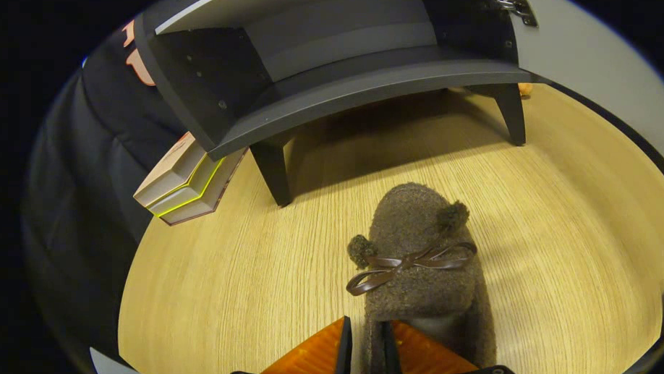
Looking at this photo, what's the depth of the desk at (239, 281)?
Answer: 0.221 meters
Work out how far the spot at pixel (424, 344) is from the spot at pixel (255, 153).
Answer: 0.239 meters
Could you figure out which of the shoe cabinet at (341, 64) and the spot at pixel (266, 73) is farther away?
Answer: the spot at pixel (266, 73)
How far does the desk at (239, 281) sit from the shoe cabinet at (341, 64)?
Answer: 0.385 meters
What's the distance between the spot at pixel (266, 73) and the spot at pixel (272, 346)?
Answer: 0.482 meters
Which of the two, the spot at pixel (424, 344) or the spot at pixel (433, 107), is further from the camera?
Answer: the spot at pixel (433, 107)
Is distance camera to the spot at pixel (290, 275) smaller than 0.088 meters? Write 1 for yes and 0 for no.
Answer: 0
The spot at pixel (550, 131): less than 0.09 meters from camera? Write 1 for yes and 0 for no.
Answer: 0
